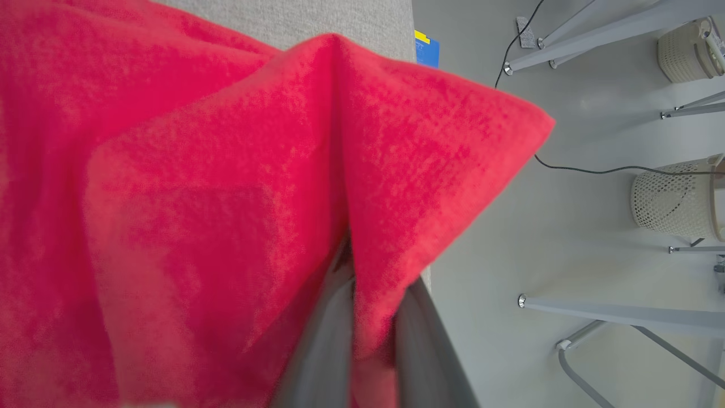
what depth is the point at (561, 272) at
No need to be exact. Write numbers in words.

One thousand three millimetres

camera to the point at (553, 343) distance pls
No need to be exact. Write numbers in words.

Nine hundred eighty-three millimetres

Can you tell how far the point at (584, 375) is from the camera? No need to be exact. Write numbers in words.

One thousand thirty-six millimetres

